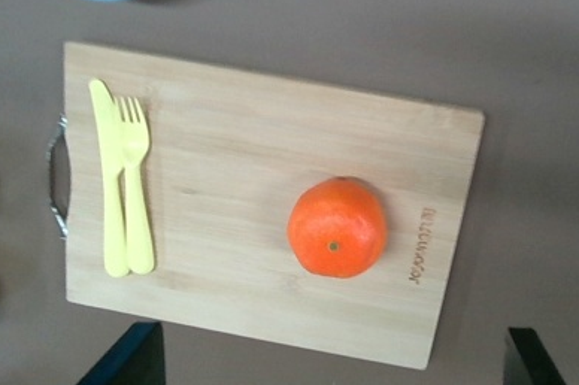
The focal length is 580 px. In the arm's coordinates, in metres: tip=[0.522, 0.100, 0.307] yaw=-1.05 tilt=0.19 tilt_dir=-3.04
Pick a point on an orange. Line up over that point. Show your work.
Orange: at (339, 223)
Spot straight below the gripper: (387, 123)
Error right in the picture ≈ -0.031 m
Error up in the picture ≈ -0.060 m
Picture right, in the arm's axes = (cos(yaw), sin(yaw)) = (cos(-1.05), sin(-1.05)) = (0.498, -0.867)
Picture up, in the arm's axes = (-sin(yaw), cos(yaw)) = (0.867, 0.498)
Move = error right × picture right + error up × picture up = -0.031 × (0.498, -0.867) + (-0.060) × (0.867, 0.498) = (-0.067, -0.003) m
Goal = tip + move = (0.522, 0.100) + (-0.067, -0.003) = (0.455, 0.097) m
Distance to move = √((-0.067)² + (-0.003)²) = 0.067 m
Lined up before the move (within 0.02 m)? 0.067 ≥ 0.02, so no
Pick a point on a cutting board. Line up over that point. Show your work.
Cutting board: at (242, 141)
Spot straight below the gripper: (387, 123)
Error right in the picture ≈ -0.114 m
Error up in the picture ≈ -0.014 m
Picture right, in the arm's axes = (cos(yaw), sin(yaw)) = (cos(-1.05), sin(-1.05)) = (0.498, -0.867)
Picture up, in the arm's axes = (-sin(yaw), cos(yaw)) = (0.867, 0.498)
Move = error right × picture right + error up × picture up = -0.114 × (0.498, -0.867) + (-0.014) × (0.867, 0.498) = (-0.069, 0.092) m
Goal = tip + move = (0.522, 0.100) + (-0.069, 0.092) = (0.453, 0.192) m
Distance to move = √((-0.069)² + 0.092²) = 0.115 m
Lined up before the move (within 0.02 m)? 0.115 ≥ 0.02, so no
